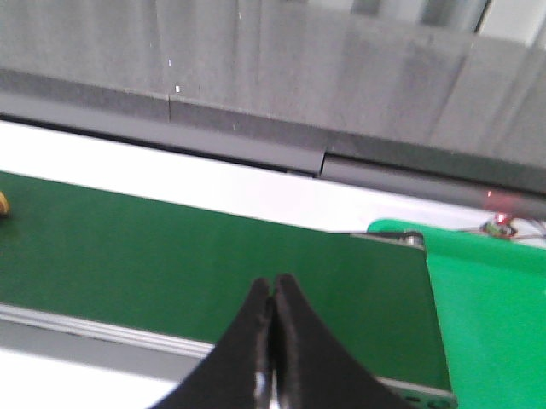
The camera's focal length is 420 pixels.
How big is the gap between the gripper tips and the green conveyor belt at (162, 267)? Measure in centimetres.
Answer:
27.3 centimetres
